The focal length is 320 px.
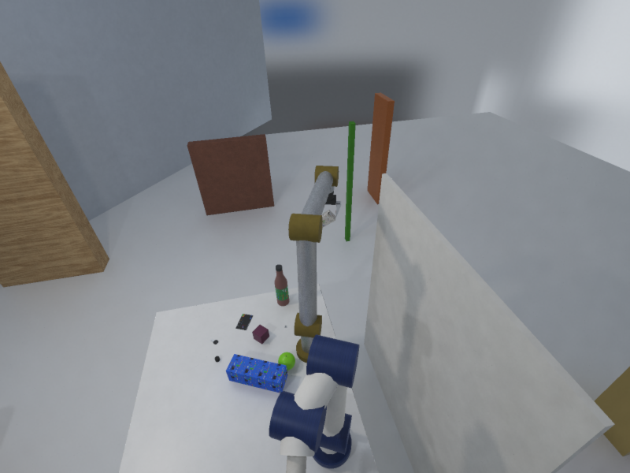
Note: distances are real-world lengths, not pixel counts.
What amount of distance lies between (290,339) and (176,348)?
1.611 feet

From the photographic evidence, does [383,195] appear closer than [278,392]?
No

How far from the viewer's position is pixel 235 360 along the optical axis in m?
1.227

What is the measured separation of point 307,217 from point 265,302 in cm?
71.7

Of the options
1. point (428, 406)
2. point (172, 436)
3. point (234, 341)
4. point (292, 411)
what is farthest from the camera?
point (234, 341)

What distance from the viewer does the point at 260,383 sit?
118.6 centimetres

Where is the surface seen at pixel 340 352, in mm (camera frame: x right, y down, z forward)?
(62, 282, 769)

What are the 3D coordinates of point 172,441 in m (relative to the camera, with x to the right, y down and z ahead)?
(-0.482, 0.693, 1.074)

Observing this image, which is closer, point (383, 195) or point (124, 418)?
point (383, 195)

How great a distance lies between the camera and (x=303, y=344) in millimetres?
1265

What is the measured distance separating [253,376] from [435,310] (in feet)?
2.295

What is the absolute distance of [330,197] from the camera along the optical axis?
142.0cm

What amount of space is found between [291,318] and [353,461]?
24.32 inches

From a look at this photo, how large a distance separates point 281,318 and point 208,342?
332 millimetres

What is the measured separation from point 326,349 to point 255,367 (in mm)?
540

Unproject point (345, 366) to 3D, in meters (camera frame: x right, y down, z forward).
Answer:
(0.072, 0.309, 0.751)

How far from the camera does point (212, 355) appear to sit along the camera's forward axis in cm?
133.0

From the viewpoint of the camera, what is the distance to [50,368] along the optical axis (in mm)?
2006

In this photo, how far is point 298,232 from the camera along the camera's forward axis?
0.979m

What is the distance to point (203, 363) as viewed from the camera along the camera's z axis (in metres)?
1.299

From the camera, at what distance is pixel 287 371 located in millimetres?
1228

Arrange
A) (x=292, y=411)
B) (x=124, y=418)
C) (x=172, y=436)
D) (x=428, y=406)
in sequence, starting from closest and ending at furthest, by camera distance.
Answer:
(x=292, y=411), (x=172, y=436), (x=428, y=406), (x=124, y=418)
